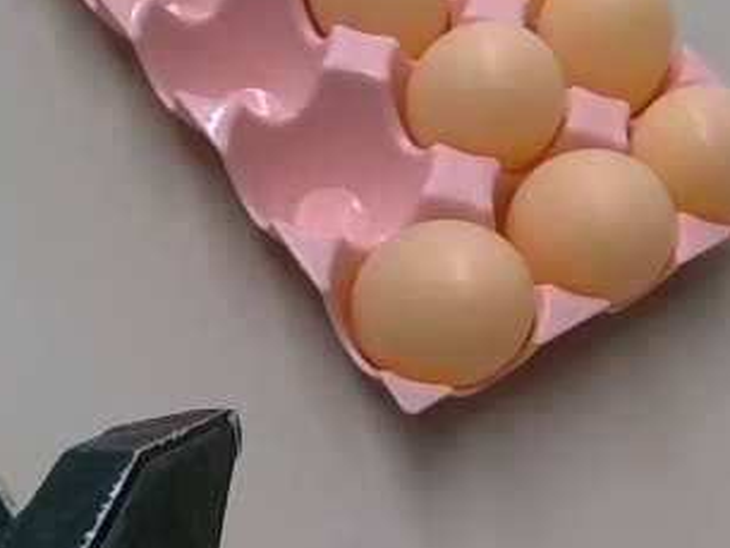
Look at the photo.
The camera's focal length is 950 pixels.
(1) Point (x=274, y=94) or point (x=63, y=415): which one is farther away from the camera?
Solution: point (x=274, y=94)
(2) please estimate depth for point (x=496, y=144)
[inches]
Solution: 9.4 inches
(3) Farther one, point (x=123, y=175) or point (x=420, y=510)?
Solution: point (x=123, y=175)
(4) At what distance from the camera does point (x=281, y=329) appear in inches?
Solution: 9.5 inches
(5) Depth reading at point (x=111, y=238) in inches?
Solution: 10.2 inches
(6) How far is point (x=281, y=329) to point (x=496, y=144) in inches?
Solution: 2.8 inches
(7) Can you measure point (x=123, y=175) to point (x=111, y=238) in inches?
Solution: 0.9 inches
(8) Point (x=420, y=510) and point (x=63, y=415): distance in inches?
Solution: 3.4 inches
